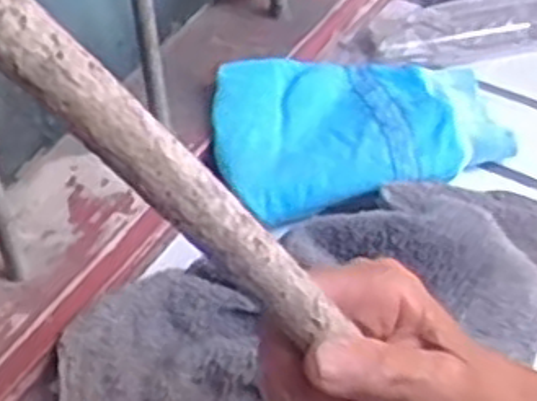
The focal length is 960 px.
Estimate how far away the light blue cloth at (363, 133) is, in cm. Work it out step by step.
Edge pixels: (212, 156), (477, 84)
Real size: about 17.0 cm
Apparent size = sqrt((477 - 212)^2 + (156 - 84)^2) = 275 px
Distance from the camera = focal length * real size / apparent size = 960 * 17.0 / 275 = 59.3 cm
